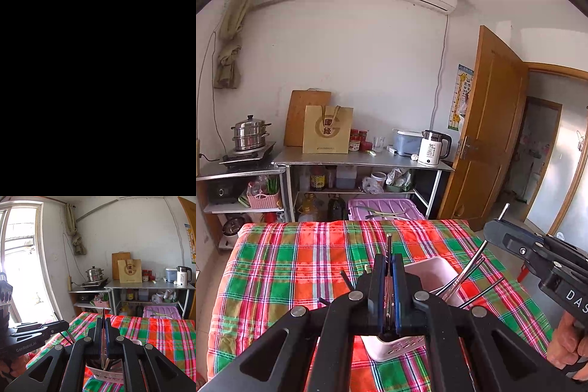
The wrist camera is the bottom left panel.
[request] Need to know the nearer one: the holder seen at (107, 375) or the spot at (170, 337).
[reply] holder seen at (107, 375)
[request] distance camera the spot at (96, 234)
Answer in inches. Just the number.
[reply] 56.1
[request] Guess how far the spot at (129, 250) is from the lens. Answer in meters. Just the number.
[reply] 1.295
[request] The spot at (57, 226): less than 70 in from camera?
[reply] yes
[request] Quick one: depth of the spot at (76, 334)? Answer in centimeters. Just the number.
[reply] 48.7
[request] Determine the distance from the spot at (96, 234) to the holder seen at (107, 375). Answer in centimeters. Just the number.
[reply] 179.6
